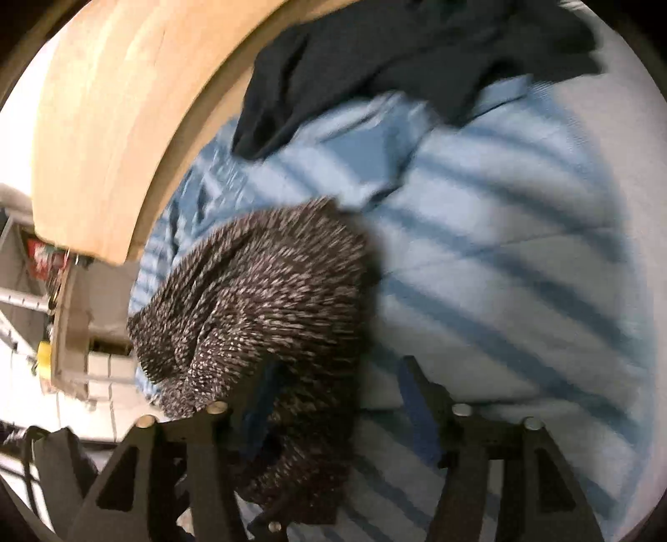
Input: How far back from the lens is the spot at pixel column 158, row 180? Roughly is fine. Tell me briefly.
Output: The spot at pixel column 158, row 180 sits about 399 millimeters away.
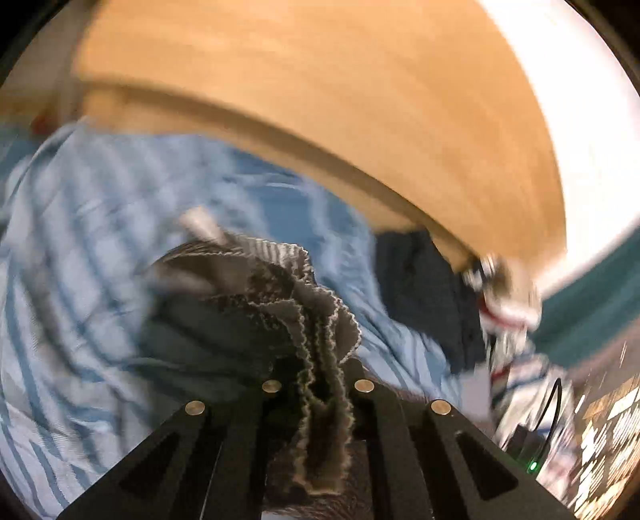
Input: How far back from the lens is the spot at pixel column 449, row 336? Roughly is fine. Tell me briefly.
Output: The spot at pixel column 449, row 336 sits about 415 millimeters away.
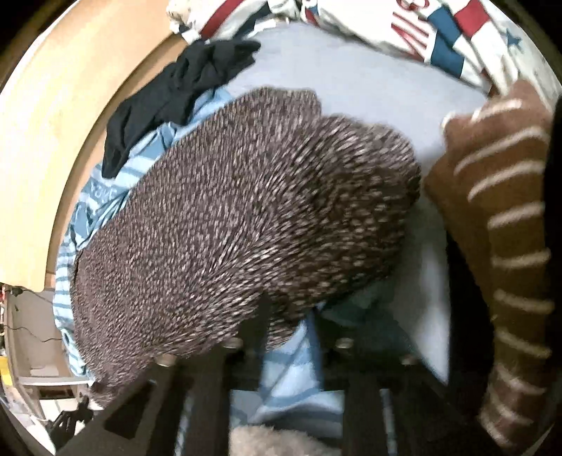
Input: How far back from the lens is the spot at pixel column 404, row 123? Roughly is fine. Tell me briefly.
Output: The spot at pixel column 404, row 123 sits about 179 millimeters away.
